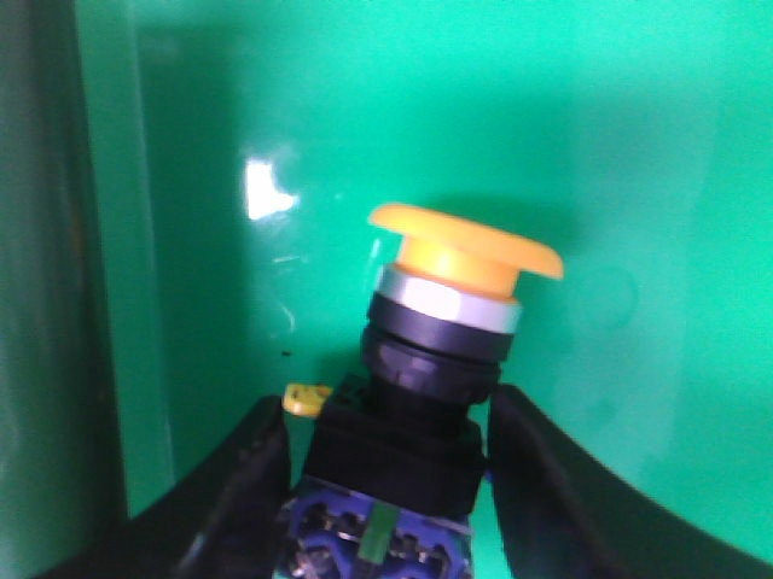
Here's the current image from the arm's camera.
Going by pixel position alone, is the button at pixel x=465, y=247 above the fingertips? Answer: yes
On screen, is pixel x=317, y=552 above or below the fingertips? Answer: below
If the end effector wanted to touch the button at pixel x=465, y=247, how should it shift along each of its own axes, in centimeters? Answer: 1.1 cm to the right, then 4.2 cm up, then 0.7 cm back
